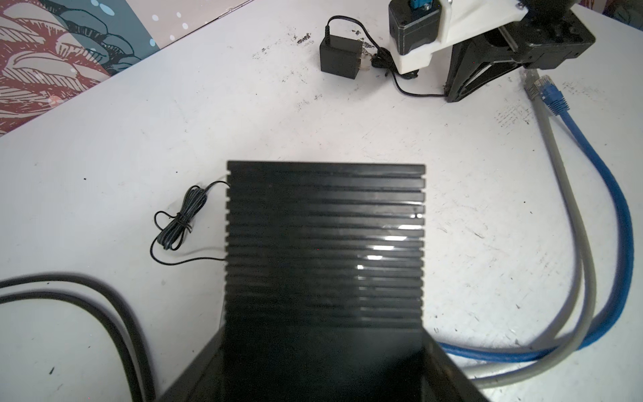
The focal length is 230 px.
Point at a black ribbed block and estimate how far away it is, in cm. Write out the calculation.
Position in the image: (322, 335)
Opposite edges: (226, 280), (421, 284)
Span in pixels = sqrt((421 - 226)^2 + (284 - 280)^2) = 195 px
Physical span ≈ 6.1 cm
Depth = focal length * physical span / span in pixels = 230 * 6.1 / 195 = 7.2 cm
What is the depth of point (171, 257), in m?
0.224
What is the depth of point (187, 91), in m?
0.316
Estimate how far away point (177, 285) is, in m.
0.212
